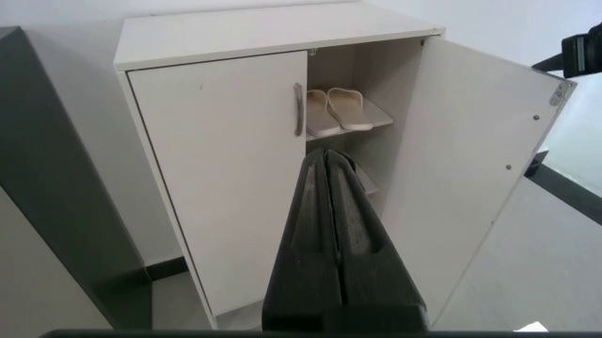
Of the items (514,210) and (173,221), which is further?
(514,210)

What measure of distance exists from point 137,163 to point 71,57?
0.292 metres

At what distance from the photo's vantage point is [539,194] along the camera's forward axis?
1.538 metres

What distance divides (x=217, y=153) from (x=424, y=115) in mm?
447

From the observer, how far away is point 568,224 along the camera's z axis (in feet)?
4.677

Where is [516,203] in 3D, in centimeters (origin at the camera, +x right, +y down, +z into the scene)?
(103.5, 14.0, 147.6)

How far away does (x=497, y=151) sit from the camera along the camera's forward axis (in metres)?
0.543

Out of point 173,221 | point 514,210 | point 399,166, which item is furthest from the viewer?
point 514,210

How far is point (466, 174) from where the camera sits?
616 mm

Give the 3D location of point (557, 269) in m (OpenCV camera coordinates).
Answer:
(1.048, 0.392, 1.259)

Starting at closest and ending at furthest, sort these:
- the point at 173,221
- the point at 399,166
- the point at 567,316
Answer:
the point at 173,221
the point at 399,166
the point at 567,316

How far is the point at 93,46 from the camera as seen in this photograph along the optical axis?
0.657 meters

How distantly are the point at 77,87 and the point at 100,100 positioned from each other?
4.9cm

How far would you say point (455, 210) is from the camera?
66.4 cm

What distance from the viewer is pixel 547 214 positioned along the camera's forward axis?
1.456 metres

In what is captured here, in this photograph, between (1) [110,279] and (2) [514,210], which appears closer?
(1) [110,279]

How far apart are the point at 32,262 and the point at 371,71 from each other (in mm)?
838

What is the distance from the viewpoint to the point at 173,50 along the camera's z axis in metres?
0.471

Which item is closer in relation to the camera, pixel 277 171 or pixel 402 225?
pixel 277 171

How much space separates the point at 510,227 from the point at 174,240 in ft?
4.629

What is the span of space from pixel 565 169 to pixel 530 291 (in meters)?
0.886

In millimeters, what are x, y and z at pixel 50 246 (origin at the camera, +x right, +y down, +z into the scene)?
(-449, 130, 552)

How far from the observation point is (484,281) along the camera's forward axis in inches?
47.35
